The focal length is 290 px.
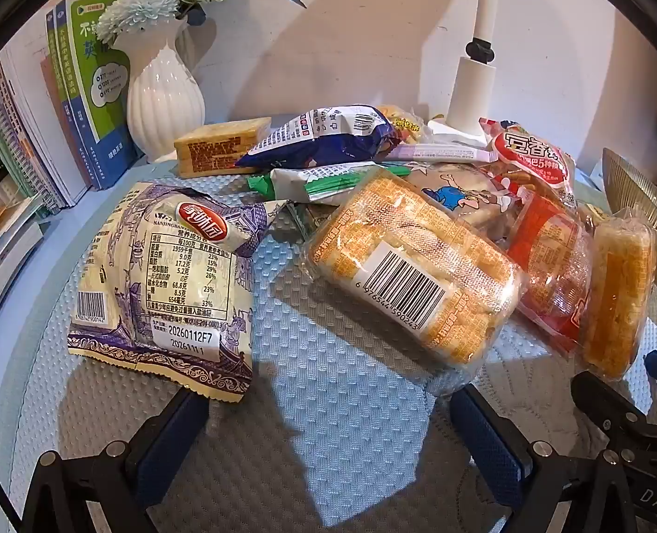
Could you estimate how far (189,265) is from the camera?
104 mm

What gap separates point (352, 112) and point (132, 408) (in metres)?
0.197

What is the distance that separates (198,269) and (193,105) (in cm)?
26.1

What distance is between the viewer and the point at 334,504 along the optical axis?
0.074 metres

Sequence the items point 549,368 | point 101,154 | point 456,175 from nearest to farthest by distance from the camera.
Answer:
point 549,368 < point 456,175 < point 101,154

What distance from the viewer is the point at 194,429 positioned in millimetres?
84

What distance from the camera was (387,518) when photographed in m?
0.070

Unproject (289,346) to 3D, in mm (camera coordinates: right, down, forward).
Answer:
(-17, 34, 118)

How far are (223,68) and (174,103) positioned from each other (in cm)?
14.9

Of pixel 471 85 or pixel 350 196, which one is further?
pixel 471 85

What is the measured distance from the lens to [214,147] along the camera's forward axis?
0.205 m

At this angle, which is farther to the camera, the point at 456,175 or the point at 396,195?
the point at 456,175

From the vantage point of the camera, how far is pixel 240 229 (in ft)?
0.417

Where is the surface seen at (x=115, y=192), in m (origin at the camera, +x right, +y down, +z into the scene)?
(-0.208, -0.080, 0.219)

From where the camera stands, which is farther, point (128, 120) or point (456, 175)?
point (128, 120)

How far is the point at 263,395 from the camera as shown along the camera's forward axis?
0.337 ft

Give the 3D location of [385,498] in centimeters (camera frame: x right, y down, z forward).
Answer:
(2.1, 8.1, 7.5)

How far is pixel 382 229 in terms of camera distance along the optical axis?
0.104 metres

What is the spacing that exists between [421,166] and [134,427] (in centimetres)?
21.3

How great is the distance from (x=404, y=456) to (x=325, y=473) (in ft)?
0.099

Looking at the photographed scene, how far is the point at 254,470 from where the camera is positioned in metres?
0.082

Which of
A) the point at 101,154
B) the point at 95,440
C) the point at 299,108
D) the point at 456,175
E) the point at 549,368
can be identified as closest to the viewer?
the point at 95,440

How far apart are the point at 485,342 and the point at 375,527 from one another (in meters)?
0.078
